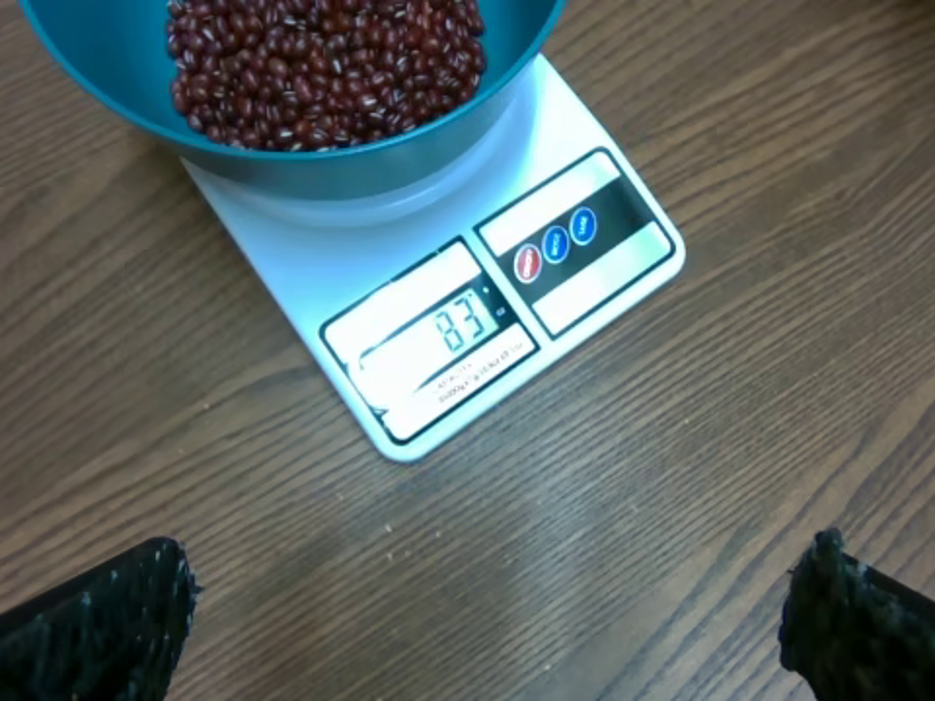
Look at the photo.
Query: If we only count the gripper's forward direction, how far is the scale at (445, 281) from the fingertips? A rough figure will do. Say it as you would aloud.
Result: seventeen centimetres
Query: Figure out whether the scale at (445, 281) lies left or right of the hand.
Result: left
